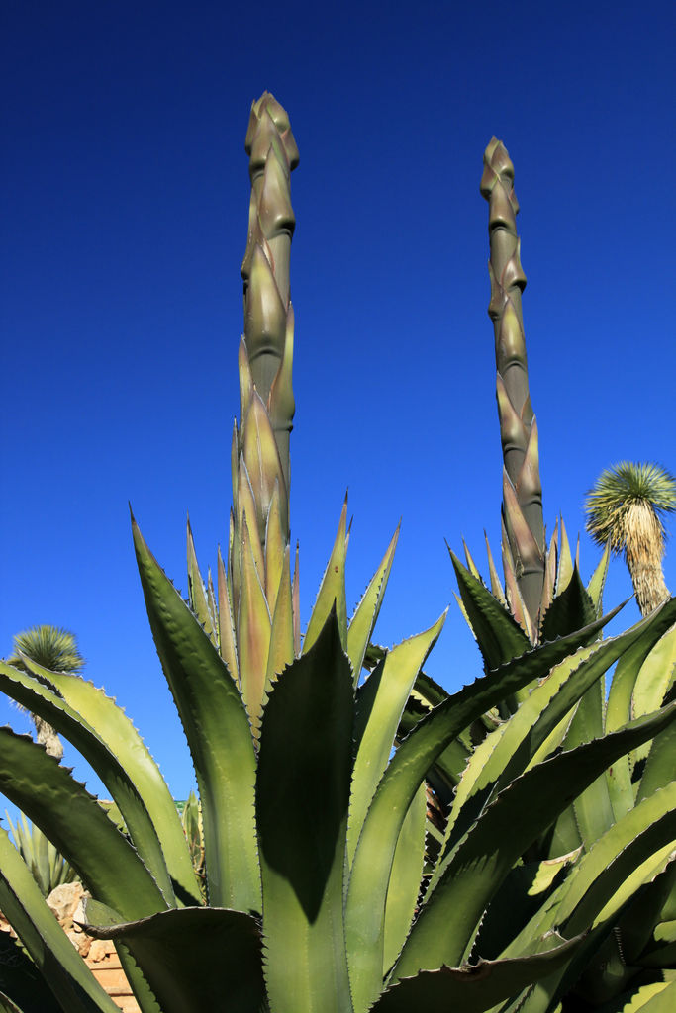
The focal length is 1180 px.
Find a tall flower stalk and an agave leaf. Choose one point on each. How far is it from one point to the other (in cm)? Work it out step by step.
Tall flower stalk: pixel (258, 436), depth ≈ 333.4 cm
Agave leaf: pixel (208, 737), depth ≈ 297.4 cm
Gap across the image ≈ 78.7 cm
Depth gap = 333.4 - 297.4 = 36.0 cm
Distance = √(gap across the image² + depth gap²) = √(78.7² + 36.0²) = 86.5 cm
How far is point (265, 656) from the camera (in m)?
3.167
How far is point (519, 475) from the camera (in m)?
4.603
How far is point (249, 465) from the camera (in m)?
3.340
